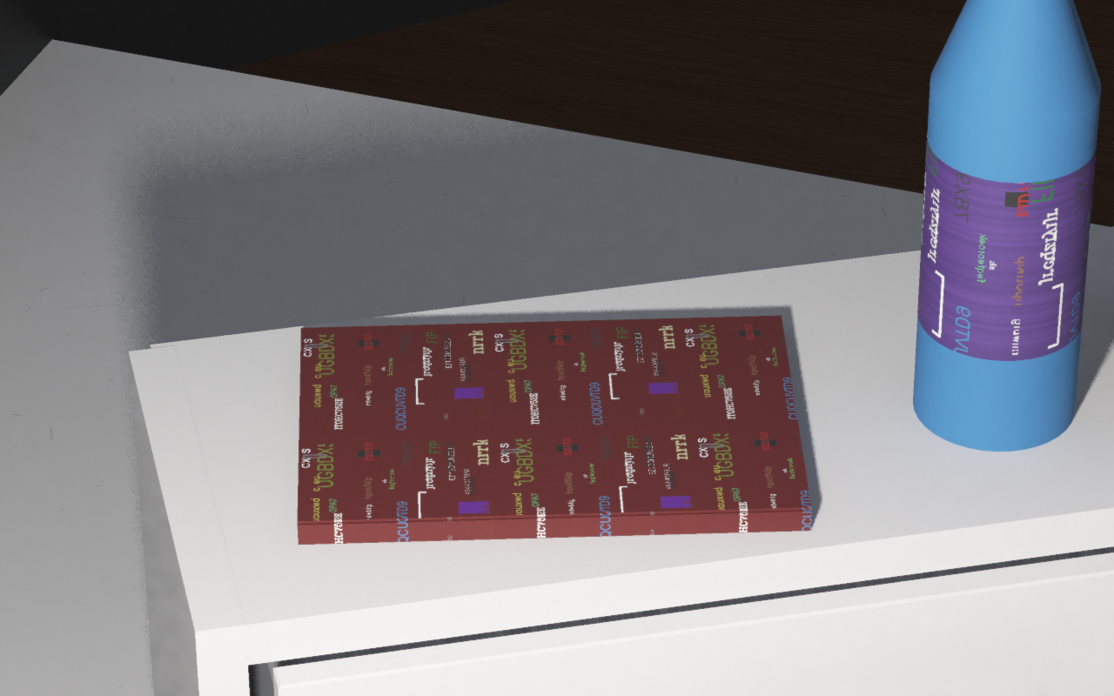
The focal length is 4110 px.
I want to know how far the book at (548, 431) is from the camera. About 4.9 ft
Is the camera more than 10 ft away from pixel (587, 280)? No
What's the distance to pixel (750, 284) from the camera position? About 5.2 ft
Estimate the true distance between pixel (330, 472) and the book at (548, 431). About 0.3 ft
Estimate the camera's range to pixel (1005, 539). About 4.8 ft
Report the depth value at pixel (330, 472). About 4.8 ft
